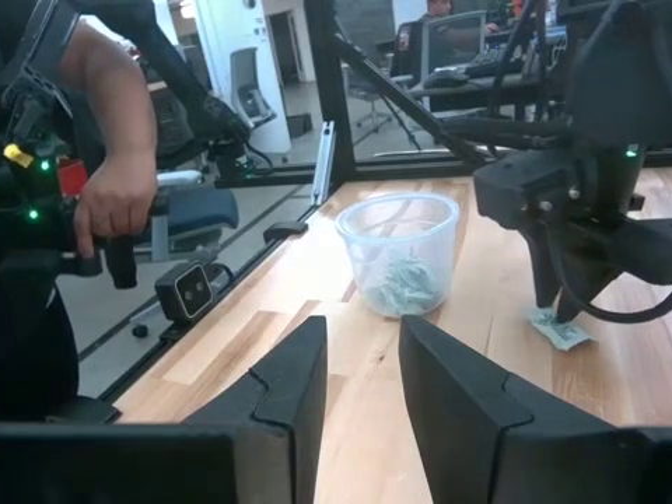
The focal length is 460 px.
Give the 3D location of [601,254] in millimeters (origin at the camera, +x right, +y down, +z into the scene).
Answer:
(164, 1, 287)

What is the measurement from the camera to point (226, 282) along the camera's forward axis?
49.9 cm

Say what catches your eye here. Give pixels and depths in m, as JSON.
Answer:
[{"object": "packet", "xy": [557, 332], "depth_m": 0.345}]

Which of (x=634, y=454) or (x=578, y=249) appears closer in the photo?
(x=634, y=454)

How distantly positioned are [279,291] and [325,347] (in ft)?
1.295

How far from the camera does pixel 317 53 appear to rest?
27.85 inches

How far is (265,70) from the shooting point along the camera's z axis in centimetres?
438.1

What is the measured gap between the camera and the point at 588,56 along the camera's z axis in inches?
9.16

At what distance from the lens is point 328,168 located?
0.743 metres

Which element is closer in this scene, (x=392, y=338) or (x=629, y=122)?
(x=629, y=122)

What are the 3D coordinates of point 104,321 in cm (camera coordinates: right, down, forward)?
(-114.9, 34.3, 220.3)

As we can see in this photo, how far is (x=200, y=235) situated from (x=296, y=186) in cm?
94.8

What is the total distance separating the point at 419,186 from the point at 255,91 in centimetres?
411.1

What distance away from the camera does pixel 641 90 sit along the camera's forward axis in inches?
8.99

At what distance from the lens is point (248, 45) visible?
4.286 metres

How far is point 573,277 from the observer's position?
0.302m

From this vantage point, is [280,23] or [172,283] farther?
[280,23]

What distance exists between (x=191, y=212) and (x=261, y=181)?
0.905m
